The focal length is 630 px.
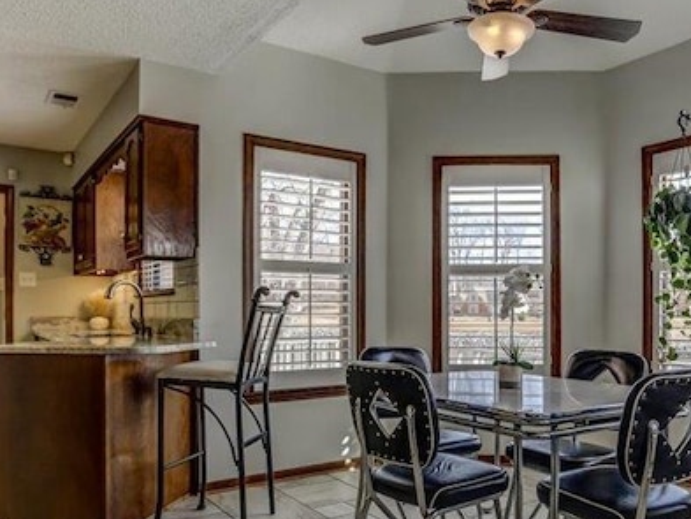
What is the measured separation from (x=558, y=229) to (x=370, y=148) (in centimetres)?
142

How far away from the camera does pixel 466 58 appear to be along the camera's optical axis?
14.4 ft

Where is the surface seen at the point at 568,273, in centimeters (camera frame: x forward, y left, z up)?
(428, -155, -10)

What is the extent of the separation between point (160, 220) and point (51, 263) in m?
2.90

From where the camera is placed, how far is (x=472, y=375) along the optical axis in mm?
3179

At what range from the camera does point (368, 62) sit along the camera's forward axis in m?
4.46

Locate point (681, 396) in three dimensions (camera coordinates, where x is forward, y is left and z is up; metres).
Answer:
(1.83, -1.03, -0.42)

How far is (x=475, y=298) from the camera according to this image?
4373 millimetres

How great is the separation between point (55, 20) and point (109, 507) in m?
2.40

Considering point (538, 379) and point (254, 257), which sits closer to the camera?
point (538, 379)

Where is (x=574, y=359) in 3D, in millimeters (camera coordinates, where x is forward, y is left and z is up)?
(3191, -1197, -525)

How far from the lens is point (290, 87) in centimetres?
426

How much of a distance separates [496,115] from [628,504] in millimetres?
3133

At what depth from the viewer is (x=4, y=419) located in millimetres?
3092

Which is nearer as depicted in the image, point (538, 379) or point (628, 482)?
point (628, 482)

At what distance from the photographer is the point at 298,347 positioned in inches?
162

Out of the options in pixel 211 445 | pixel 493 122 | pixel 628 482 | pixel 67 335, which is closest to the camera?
pixel 628 482

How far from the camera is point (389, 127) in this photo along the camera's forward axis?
457cm

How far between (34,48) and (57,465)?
2293 millimetres

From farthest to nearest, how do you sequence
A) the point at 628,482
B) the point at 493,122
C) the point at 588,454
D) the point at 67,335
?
the point at 67,335
the point at 493,122
the point at 588,454
the point at 628,482

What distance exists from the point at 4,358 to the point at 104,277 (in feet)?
10.3

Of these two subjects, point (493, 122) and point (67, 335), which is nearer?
point (493, 122)

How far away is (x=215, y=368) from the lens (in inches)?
124
